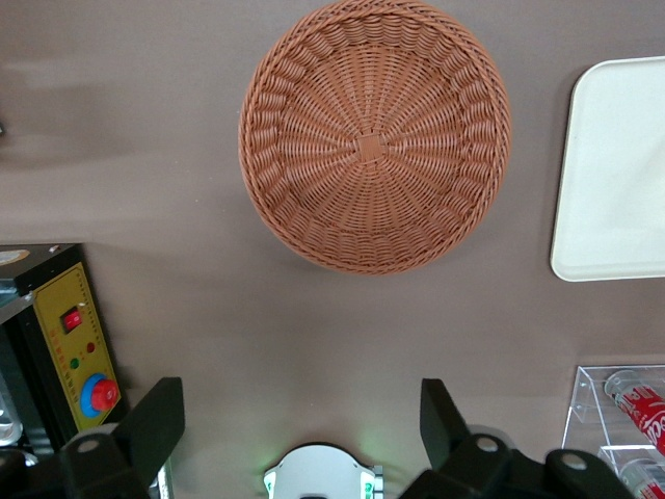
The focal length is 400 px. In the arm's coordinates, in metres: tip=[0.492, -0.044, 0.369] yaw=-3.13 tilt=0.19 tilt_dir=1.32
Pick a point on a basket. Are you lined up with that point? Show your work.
Basket: pixel (375, 135)
Where the gripper would land: (337, 199)
Gap right in the picture: about 0.045 m
Gap up in the picture: about 0.076 m
Picture right, in the arm's axes = (cos(yaw), sin(yaw)) = (cos(-3.13), sin(-3.13)) = (-1.000, -0.012)
Picture up, in the arm's axes = (-sin(yaw), cos(yaw)) = (0.012, -1.000)
Move = gap right * picture right + gap up * picture up = 0.045 * (-1.000, -0.012) + 0.076 * (0.012, -1.000) = (-0.044, -0.077) m
New position = tip + move = (0.492, -0.044) + (-0.044, -0.077) = (0.448, -0.121) m
Distance to move = sqrt((-0.044)^2 + (-0.077)^2) = 0.089 m
Lined up (within 0.02 m)? 0.089 >= 0.02, so no
